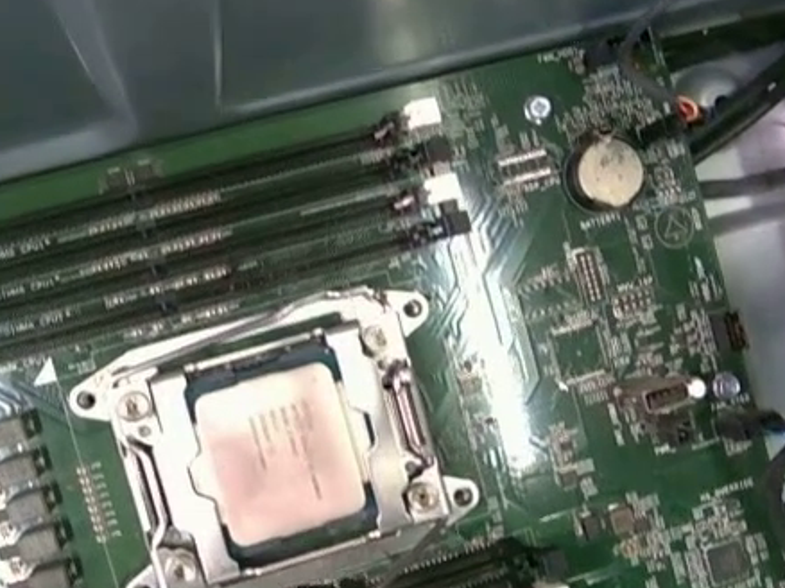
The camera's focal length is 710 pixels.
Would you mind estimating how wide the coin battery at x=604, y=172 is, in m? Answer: I'd estimate 0.023 m.
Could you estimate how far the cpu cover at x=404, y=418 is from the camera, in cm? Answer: Roughly 19.7 cm from the viewpoint.
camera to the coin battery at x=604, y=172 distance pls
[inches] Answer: The depth is 8.0 in.
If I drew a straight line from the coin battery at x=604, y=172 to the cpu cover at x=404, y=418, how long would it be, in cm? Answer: ~9.1 cm
